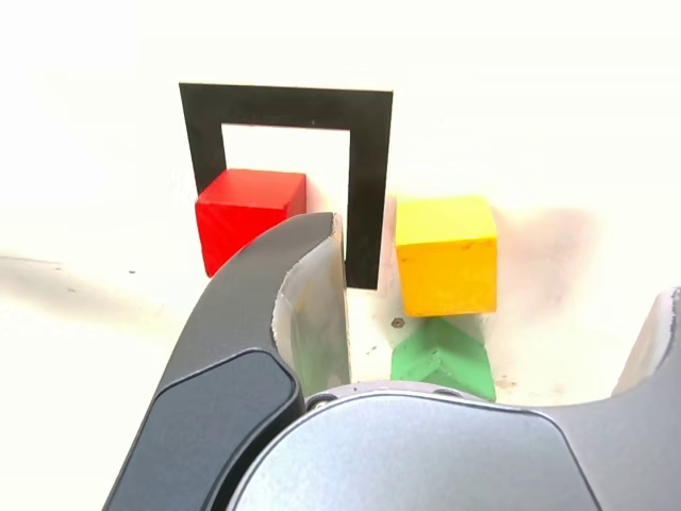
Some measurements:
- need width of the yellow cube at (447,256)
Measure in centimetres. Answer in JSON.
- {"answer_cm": 4.0}
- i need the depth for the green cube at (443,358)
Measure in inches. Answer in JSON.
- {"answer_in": 8.3}
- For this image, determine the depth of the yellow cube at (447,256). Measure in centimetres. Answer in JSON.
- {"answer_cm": 17.3}
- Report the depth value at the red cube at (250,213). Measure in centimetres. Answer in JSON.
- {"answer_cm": 17.2}
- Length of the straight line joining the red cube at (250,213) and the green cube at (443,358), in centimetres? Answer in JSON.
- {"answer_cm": 12.0}
